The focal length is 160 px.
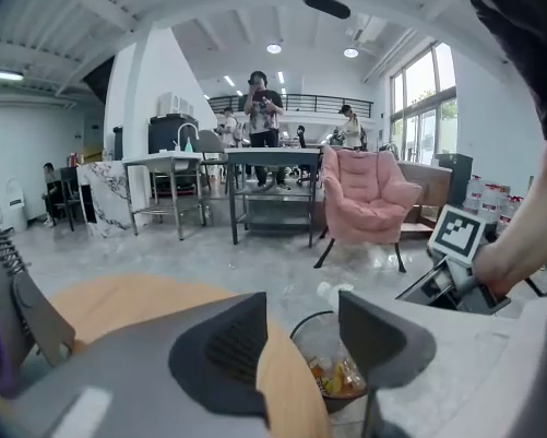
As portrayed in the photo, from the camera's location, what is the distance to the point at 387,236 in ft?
2.88

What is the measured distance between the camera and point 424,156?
345.3 centimetres

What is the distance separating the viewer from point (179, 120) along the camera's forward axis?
5.686ft

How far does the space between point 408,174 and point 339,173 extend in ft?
2.09

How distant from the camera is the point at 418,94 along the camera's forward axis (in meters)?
3.09

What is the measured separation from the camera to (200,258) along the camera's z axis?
1.22m

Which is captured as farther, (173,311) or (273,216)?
(273,216)

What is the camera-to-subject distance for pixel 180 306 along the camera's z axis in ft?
0.76

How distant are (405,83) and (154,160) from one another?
714.2 cm

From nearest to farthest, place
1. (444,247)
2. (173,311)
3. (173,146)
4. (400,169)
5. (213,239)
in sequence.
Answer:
(444,247) → (173,311) → (400,169) → (213,239) → (173,146)

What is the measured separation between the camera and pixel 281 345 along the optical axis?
0.17 m

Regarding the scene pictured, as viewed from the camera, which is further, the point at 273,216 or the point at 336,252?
the point at 273,216

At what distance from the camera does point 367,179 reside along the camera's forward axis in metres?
1.23

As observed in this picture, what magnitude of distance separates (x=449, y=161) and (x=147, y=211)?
4.35m

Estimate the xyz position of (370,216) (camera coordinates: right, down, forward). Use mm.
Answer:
(554, -9, 845)

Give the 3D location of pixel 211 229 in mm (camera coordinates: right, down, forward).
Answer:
(-667, 118, 1754)

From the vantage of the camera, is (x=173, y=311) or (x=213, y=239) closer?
(x=173, y=311)

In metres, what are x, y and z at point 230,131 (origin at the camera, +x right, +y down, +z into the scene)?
(-0.901, -1.748, 3.105)

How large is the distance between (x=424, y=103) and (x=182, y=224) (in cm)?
637.3

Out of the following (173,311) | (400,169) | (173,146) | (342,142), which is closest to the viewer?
(173,311)

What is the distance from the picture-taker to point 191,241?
147.4cm

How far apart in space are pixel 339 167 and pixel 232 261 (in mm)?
1165

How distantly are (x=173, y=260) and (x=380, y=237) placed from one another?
1465 millimetres
